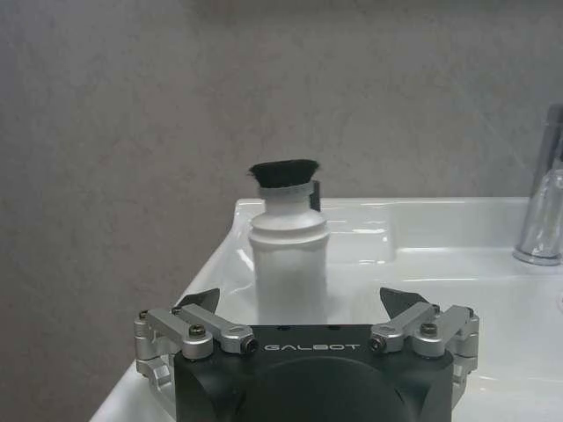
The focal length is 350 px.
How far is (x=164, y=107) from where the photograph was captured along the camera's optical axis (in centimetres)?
48.9

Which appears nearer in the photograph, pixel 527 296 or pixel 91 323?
pixel 527 296

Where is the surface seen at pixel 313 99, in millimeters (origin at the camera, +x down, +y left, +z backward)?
(-160, -42, -476)

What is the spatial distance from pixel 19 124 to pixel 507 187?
0.71m

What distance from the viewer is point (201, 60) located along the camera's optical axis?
47.3 cm

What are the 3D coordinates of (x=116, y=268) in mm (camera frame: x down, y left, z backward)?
(84, 265, -552)

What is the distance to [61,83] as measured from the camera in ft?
1.61

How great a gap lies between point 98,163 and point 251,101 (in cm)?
24.6

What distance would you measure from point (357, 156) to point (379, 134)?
0.04 meters

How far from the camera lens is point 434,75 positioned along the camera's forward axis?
460mm

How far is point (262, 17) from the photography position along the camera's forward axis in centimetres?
45.6

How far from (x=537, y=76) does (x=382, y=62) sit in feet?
0.67

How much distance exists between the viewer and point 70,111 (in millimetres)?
498

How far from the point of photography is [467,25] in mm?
444

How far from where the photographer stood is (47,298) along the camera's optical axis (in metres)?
0.57

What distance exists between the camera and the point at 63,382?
2.023 feet

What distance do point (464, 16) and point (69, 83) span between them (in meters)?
0.54

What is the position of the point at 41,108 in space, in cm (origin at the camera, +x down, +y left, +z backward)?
(-15.5, 34.8, -49.8)

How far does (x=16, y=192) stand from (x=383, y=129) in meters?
0.56
